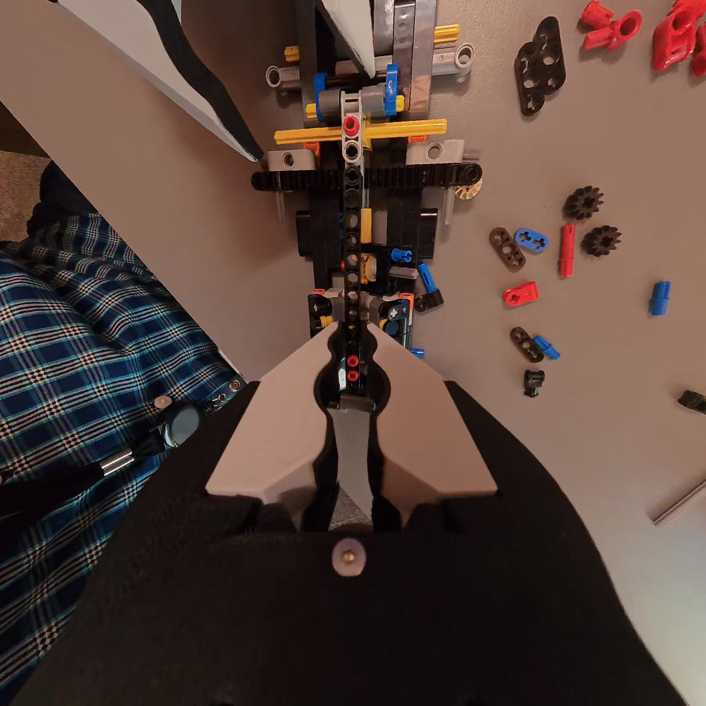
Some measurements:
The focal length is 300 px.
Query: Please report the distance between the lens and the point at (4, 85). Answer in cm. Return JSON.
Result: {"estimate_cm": 16.4}
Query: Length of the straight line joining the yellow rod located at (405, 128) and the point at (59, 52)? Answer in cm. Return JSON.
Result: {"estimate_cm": 18.8}
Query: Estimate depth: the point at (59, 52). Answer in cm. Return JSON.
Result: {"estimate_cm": 15.2}
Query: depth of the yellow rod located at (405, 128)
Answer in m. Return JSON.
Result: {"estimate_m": 0.115}
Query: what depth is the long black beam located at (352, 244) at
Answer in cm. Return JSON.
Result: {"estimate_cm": 13.2}
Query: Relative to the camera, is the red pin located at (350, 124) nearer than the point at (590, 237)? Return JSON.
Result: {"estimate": true}
